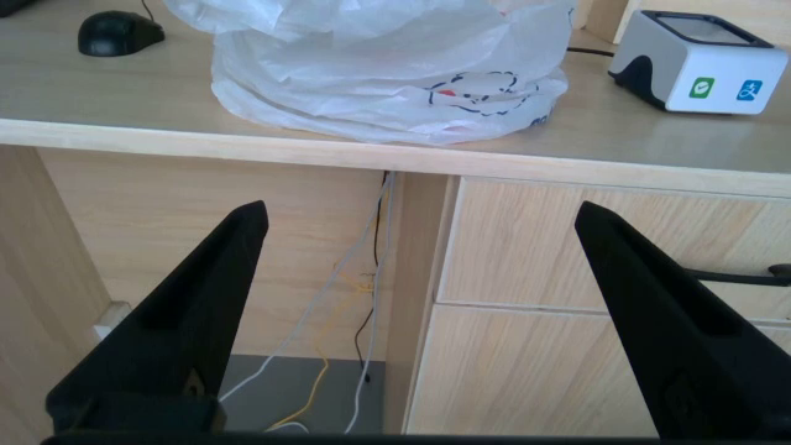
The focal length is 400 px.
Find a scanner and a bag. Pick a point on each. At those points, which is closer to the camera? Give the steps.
Scanner: pixel (698, 62), depth ~ 33.2 cm
Bag: pixel (384, 62), depth ~ 23.3 cm
Depths: 23.3 < 33.2
Answer: bag
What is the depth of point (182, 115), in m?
0.289
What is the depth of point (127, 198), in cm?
85.0
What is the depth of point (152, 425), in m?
0.061
